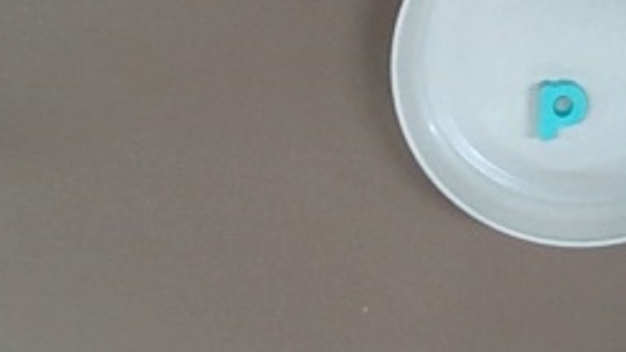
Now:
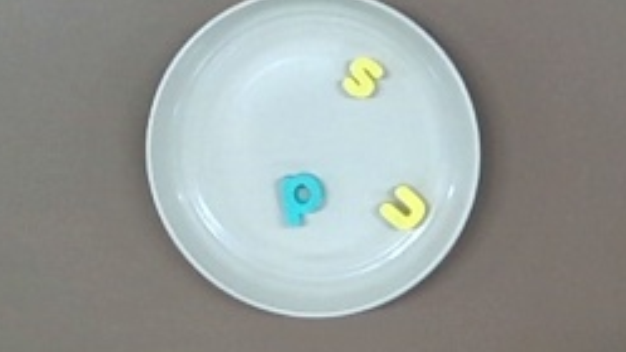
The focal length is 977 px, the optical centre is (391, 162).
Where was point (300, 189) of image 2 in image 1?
[561, 100]
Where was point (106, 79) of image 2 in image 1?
out of view
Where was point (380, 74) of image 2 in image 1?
out of view
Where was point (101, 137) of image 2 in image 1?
[327, 9]
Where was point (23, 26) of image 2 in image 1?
out of view
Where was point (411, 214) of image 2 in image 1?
out of view
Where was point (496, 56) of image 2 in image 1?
out of view
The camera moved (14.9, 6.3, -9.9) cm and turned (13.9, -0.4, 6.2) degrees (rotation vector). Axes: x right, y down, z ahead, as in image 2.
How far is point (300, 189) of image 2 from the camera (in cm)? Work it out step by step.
Same point in image 1: (561, 100)
Lens distortion: small
With the camera's turn undone = (561, 100) rotated by (-13.9, 0.4, -6.2) degrees = (575, 320)
Parallax in x = 575 - 300 = 275 px
Pixels from centre = 575 - 391 = 184 px
Depth = (focal length * move right - pixels from centre * move ahead) / parallax = (977 * 14.9 - 184 * (-9.9)) / 275 = (14557.3 - (-1821.6)) / 275 = 16378.9 / 275 = 59.6 cm
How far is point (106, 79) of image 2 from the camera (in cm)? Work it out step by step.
Same point in image 1: out of view, so can't triangulate
Estimated depth ~ 59.9 cm
